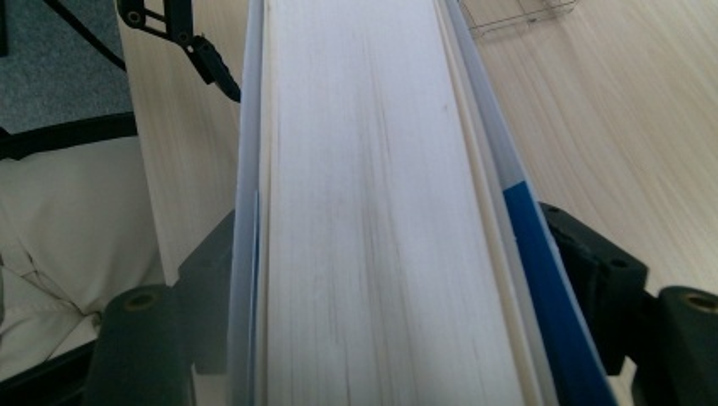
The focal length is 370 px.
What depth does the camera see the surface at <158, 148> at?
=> Roughly 0.316 m from the viewpoint.
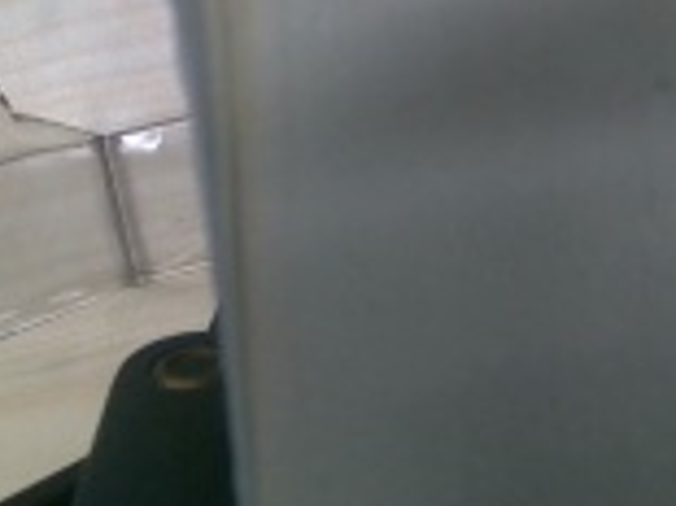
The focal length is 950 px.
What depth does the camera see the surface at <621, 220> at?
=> Roughly 0.056 m from the viewpoint.
